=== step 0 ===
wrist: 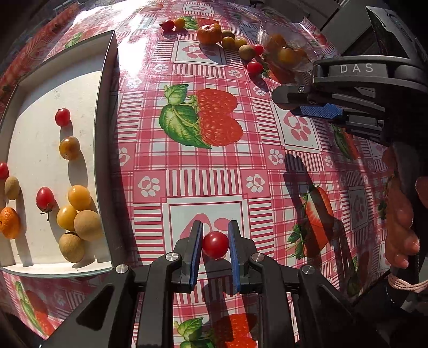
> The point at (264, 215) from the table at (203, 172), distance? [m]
Roughly 0.071 m
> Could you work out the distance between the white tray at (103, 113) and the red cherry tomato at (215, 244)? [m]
Roughly 0.153 m
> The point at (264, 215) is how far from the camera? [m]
Roughly 0.152 m
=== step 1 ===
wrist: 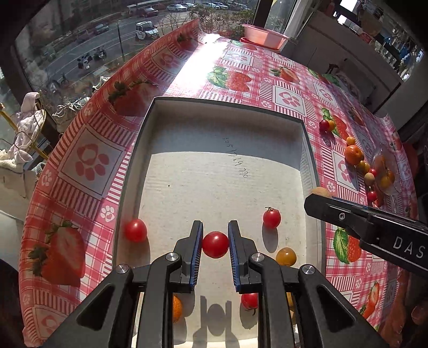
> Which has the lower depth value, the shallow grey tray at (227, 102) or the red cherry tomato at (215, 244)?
The red cherry tomato
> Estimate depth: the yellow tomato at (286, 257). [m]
Roughly 0.145 m
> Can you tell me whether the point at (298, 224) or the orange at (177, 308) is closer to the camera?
The orange at (177, 308)
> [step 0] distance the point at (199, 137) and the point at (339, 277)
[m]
Roughly 0.270 m
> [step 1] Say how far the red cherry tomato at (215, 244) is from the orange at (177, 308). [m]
Roughly 0.076 m
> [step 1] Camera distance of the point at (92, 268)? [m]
Roughly 0.128 m
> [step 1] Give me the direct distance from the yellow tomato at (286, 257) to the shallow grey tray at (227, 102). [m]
Roughly 0.191 m
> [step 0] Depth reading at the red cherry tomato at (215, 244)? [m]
Roughly 0.110 m
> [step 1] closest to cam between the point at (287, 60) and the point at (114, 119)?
The point at (114, 119)
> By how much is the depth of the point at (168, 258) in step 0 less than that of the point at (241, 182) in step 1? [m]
0.113 m
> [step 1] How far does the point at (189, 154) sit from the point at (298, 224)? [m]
Roughly 0.158 m
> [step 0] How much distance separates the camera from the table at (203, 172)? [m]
Roughly 0.147 m
